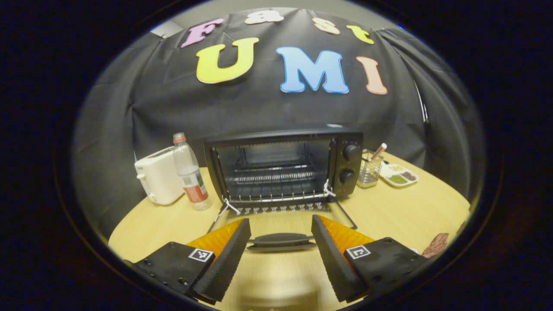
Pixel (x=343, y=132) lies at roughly twenty-six centimetres from the camera.
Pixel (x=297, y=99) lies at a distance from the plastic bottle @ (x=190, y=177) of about fifty-five centimetres.
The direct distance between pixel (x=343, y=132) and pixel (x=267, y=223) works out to twenty-eight centimetres.
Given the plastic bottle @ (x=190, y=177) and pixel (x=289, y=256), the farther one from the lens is the plastic bottle @ (x=190, y=177).
